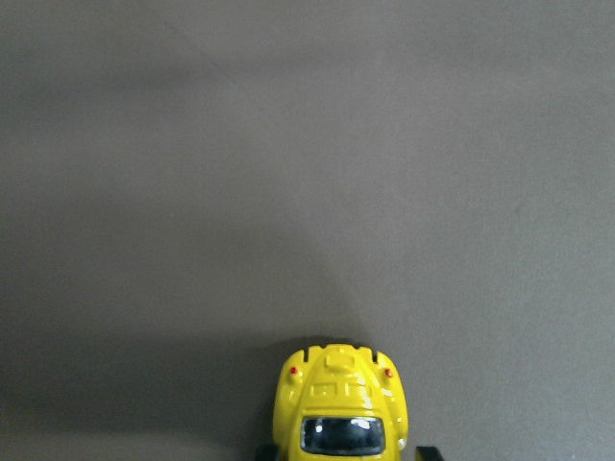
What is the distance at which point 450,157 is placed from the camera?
0.544 ft

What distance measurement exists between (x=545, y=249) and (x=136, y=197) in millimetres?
155

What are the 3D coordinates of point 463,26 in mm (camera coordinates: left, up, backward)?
(-57, 75, -164)

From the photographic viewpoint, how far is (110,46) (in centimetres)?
16.7

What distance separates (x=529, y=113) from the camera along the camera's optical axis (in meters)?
0.165

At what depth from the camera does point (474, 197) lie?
16.6 cm

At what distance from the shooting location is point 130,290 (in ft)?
0.560

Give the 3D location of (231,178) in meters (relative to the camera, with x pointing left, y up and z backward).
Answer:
(0.029, 0.019, -0.168)

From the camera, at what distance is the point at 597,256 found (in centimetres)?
16.5

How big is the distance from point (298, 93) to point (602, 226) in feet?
0.405

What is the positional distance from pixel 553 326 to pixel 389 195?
0.259 ft

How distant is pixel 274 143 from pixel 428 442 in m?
0.127

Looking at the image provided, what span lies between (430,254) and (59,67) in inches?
6.18

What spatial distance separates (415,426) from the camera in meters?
0.169

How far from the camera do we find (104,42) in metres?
0.167

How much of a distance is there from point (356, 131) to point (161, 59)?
78mm

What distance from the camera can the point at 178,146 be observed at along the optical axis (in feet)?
0.551

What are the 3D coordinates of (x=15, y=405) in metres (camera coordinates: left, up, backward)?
(0.115, -0.070, -0.174)
